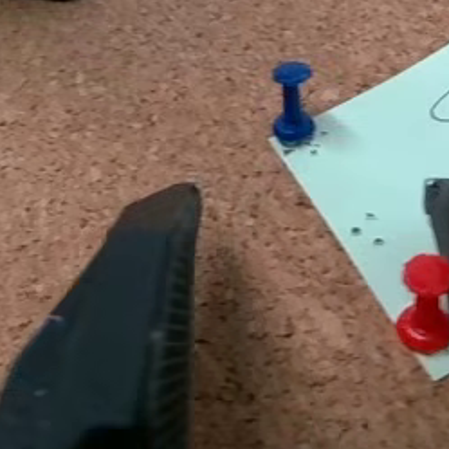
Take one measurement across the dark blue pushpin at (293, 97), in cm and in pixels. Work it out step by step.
True size ≈ 1.5 cm
Edges: (293, 62), (293, 145)
Apparent size = 145 - 62 = 83 px
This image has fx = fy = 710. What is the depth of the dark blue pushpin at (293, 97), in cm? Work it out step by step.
Depth = focal length · true size / apparent size = 710 · 1.5 / 83 = 12.8 cm
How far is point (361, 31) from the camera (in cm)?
14.5
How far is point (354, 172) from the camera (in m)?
0.121
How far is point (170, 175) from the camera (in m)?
0.125
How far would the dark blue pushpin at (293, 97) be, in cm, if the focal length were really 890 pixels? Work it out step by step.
Depth = focal length · true size / apparent size = 890 · 1.5 / 83 = 16.1 cm
